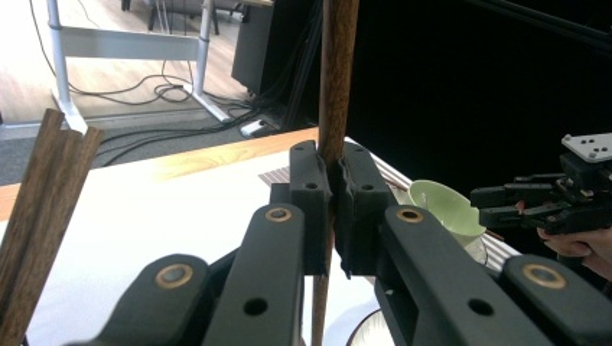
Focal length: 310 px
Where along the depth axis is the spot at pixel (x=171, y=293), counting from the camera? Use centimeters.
5.4
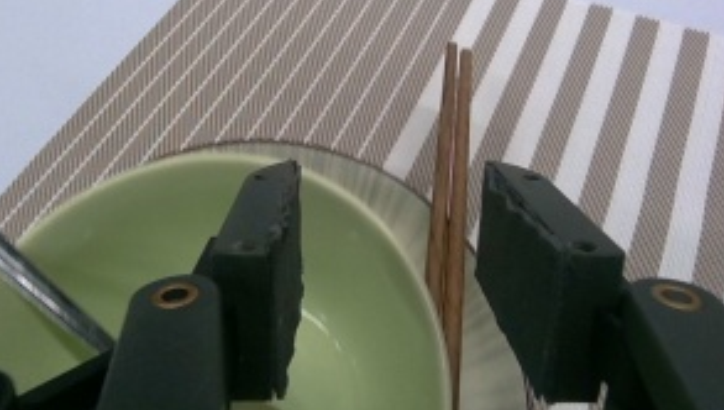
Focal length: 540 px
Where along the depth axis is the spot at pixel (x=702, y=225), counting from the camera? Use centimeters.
21.3
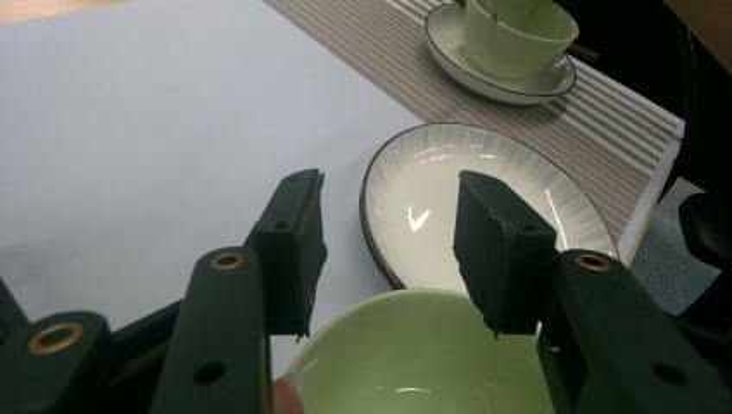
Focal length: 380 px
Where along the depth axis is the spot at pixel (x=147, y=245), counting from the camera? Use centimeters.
22.8
